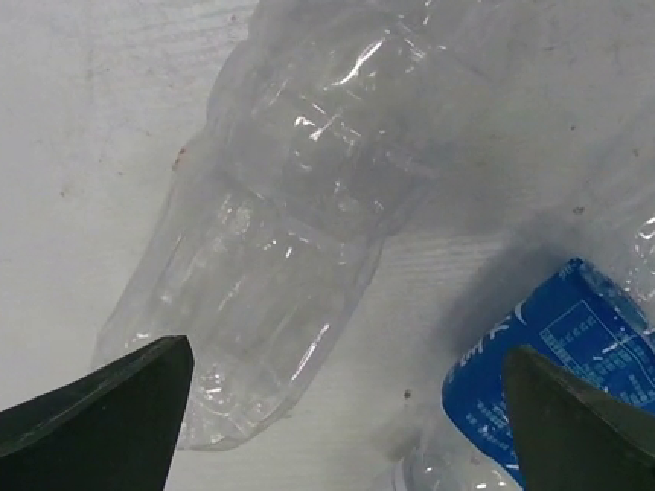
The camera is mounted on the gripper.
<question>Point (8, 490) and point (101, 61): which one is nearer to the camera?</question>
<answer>point (8, 490)</answer>
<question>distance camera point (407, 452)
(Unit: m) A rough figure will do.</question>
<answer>0.25</answer>
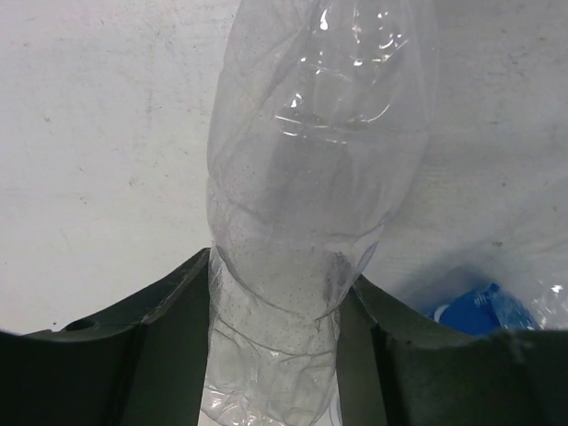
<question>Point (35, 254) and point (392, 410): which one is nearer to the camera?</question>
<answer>point (392, 410)</answer>
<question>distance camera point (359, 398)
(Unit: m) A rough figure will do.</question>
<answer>0.08</answer>
